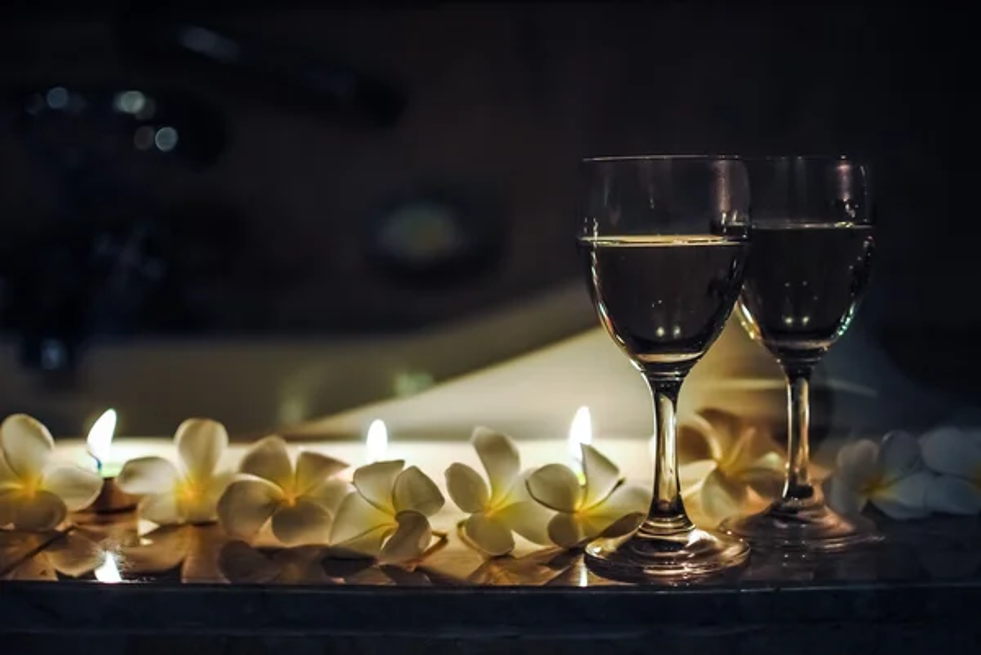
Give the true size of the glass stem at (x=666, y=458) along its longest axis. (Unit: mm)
It measures roughly 60 millimeters.
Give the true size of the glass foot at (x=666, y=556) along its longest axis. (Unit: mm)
It measures roughly 63 millimeters.
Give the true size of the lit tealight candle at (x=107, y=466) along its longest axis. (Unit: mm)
It measures roughly 42 millimeters.
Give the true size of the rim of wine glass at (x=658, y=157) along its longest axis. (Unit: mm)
It measures roughly 63 millimeters.
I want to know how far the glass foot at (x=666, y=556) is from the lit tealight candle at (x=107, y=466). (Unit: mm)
Around 294 millimeters, point to point.
